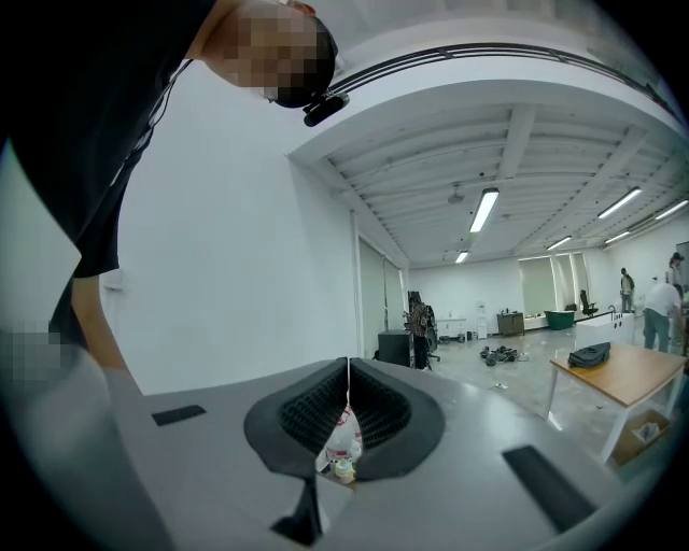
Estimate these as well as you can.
Need depth of the spot at (242, 143) from the camera. [cm]
Answer: 76.3
How far would I have to move to get from the spot at (413, 243) to the spot at (253, 267) in a straight line (cm)?
Answer: 378.6
What's the camera's distance to the spot at (413, 243) (cm)?
Answer: 384.0
Tell me the distance from the camera to the spot at (333, 141). [cm]
Answer: 102.9
The spot at (384, 304) to the spot at (333, 141), how far (cm)?
Answer: 317.4
Give the depth of the spot at (253, 267) relative to the camera. [cm]
Answer: 85.2
Tell me the distance from the viewpoint to the spot at (384, 304). [cm]
Answer: 358.6
